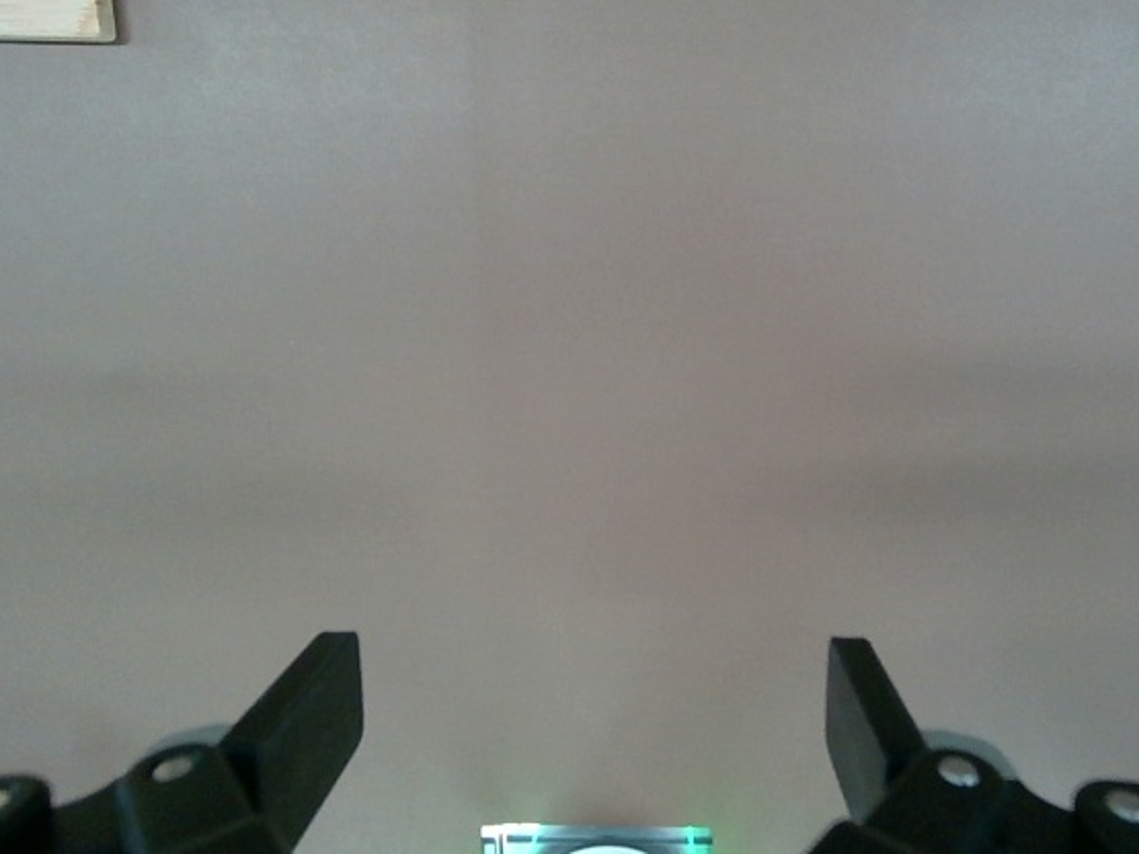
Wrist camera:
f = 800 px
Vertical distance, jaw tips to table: 42 centimeters.
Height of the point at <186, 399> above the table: 0 centimeters.
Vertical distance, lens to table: 56 centimeters.
